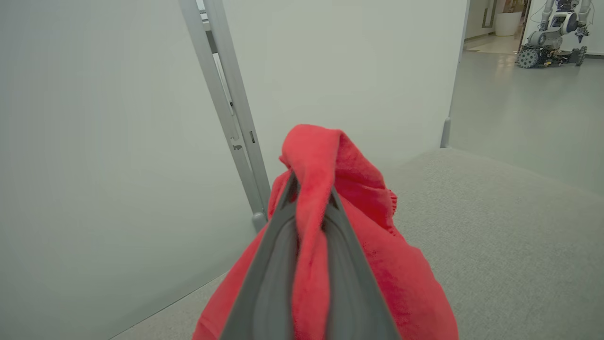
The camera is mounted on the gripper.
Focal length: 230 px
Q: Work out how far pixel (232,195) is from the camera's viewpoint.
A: 655 mm
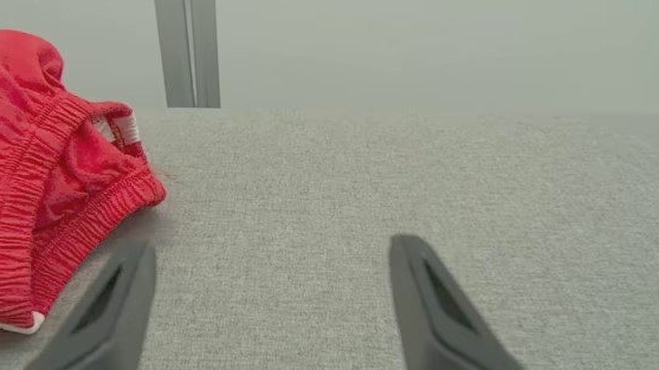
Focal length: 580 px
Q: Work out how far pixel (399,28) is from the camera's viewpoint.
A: 750 mm
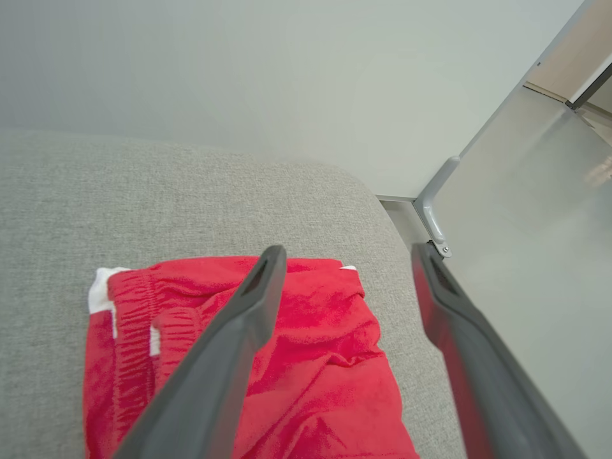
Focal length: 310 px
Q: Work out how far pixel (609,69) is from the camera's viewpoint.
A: 2637 mm
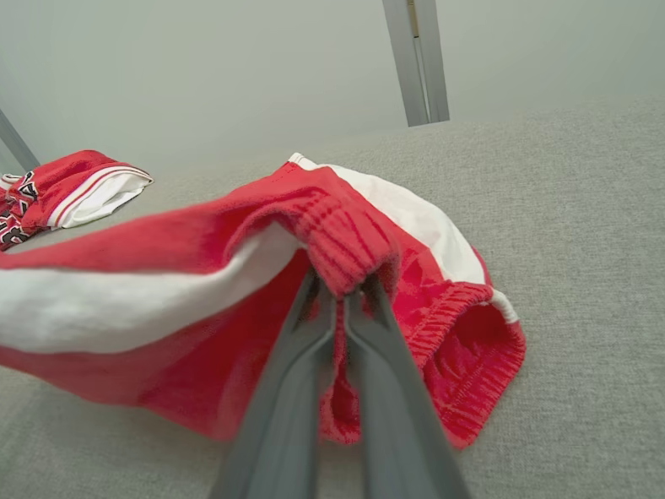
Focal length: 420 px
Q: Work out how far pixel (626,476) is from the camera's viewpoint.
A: 154 mm
